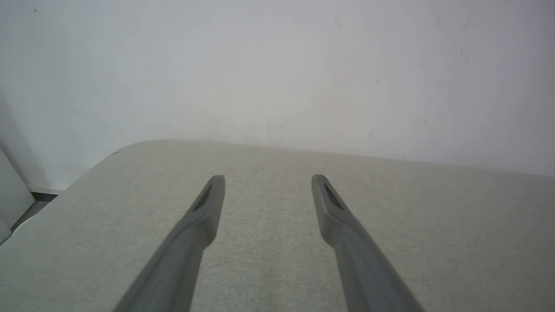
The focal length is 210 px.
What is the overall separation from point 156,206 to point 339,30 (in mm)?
457

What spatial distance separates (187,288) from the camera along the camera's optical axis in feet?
0.208

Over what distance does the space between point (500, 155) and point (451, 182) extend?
0.421 meters

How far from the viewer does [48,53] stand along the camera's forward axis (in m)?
0.476

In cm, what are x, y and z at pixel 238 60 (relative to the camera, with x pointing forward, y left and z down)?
(47.5, 8.4, -20.3)

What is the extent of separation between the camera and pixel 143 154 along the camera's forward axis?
380mm

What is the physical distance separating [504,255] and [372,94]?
1.246 ft

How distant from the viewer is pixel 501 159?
1.920 ft

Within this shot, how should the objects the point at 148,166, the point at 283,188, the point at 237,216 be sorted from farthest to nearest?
the point at 148,166
the point at 283,188
the point at 237,216

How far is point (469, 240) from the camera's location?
231 millimetres

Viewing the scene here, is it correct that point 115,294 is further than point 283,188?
No

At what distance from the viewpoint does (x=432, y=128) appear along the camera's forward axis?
21.42 inches

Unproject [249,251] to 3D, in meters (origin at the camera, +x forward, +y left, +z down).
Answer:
(0.207, 0.026, 0.098)

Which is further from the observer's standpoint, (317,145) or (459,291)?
(317,145)

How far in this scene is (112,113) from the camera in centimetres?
55.4

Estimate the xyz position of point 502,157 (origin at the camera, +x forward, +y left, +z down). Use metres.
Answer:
(0.581, -0.649, 0.019)

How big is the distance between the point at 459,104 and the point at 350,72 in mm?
291

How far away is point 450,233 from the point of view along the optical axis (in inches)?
9.41

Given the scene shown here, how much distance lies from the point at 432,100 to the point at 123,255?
64.5cm

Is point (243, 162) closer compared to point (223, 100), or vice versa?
point (243, 162)

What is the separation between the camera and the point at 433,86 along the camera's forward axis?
48.8cm

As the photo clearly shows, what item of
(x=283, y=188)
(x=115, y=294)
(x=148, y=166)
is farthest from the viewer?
(x=148, y=166)

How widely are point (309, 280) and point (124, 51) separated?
22.80 inches
